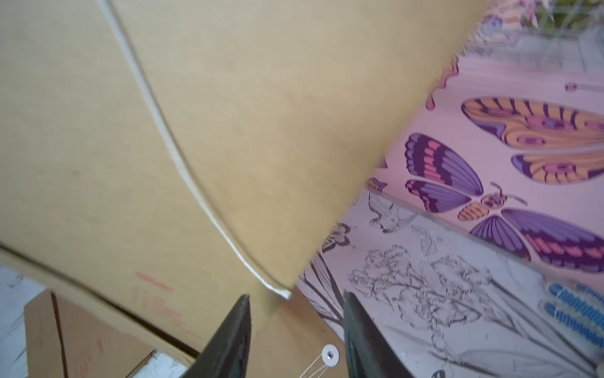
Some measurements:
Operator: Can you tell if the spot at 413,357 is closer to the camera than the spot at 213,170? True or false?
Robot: False.
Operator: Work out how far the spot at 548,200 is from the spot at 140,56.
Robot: About 55.4 centimetres.
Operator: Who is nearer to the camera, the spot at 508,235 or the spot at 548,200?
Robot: The spot at 548,200.
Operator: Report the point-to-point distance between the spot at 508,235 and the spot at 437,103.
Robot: About 28.2 centimetres.
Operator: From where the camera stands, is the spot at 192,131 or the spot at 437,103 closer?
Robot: The spot at 192,131.
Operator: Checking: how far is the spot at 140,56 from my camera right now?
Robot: About 7.5 centimetres.
